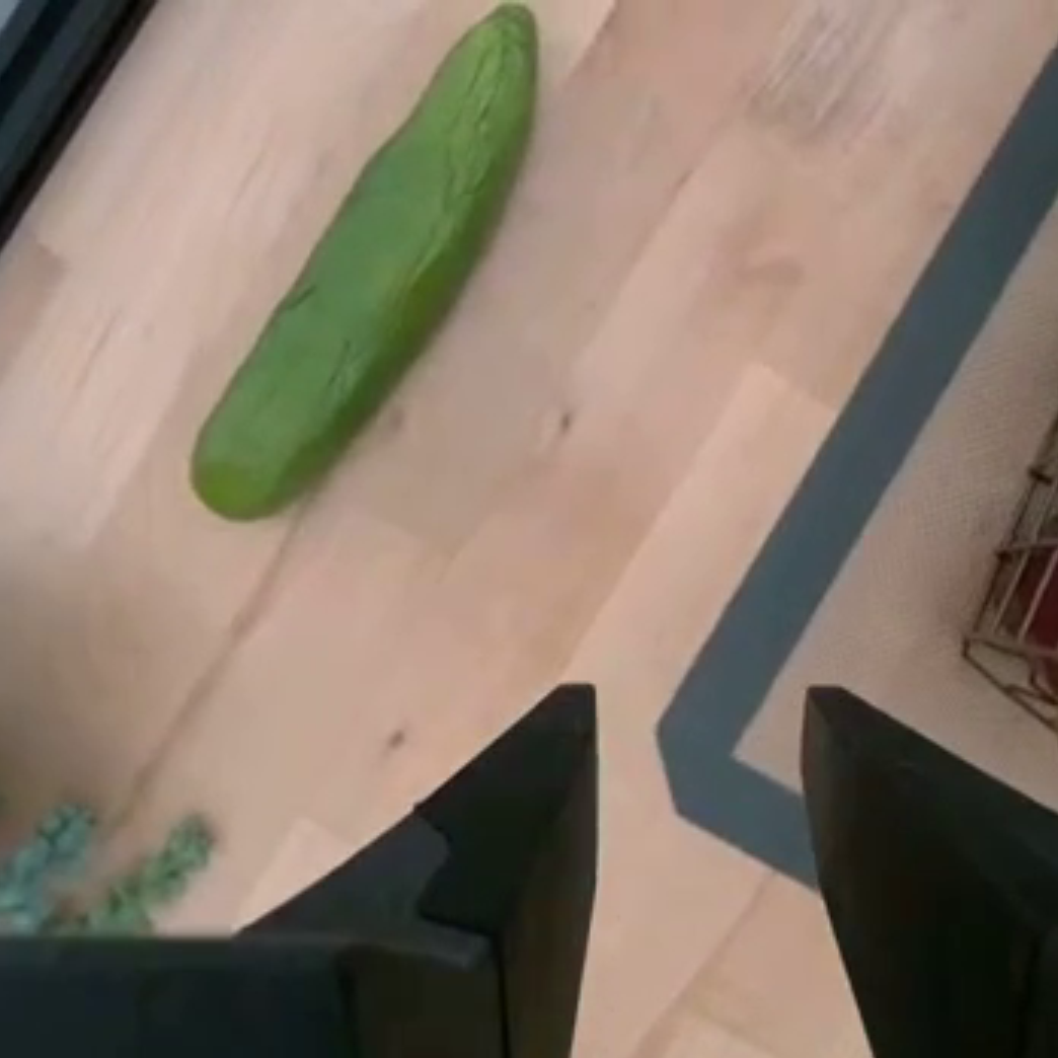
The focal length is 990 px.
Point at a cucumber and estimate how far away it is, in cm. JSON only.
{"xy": [381, 284], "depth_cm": 26.5}
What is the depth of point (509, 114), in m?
0.273
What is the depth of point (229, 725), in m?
0.300
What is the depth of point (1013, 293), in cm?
31.1
